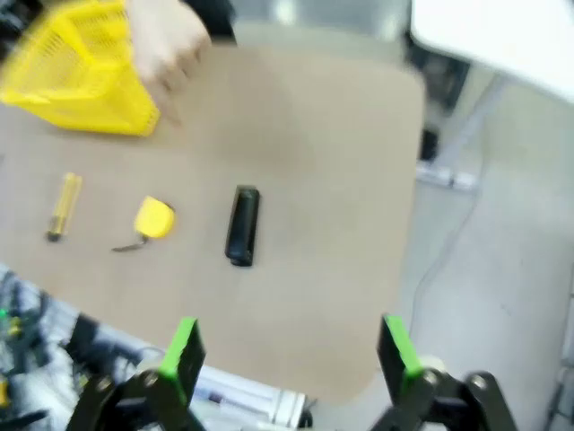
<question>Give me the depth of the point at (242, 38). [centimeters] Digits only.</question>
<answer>177.1</answer>
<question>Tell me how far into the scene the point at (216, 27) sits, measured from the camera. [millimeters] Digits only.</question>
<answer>695</answer>
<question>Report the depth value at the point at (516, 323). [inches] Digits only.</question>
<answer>48.2</answer>
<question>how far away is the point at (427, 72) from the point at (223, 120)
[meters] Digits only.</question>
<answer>1.510</answer>
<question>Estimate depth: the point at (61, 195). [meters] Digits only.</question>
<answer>0.555</answer>
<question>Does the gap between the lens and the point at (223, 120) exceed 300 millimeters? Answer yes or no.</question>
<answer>yes</answer>
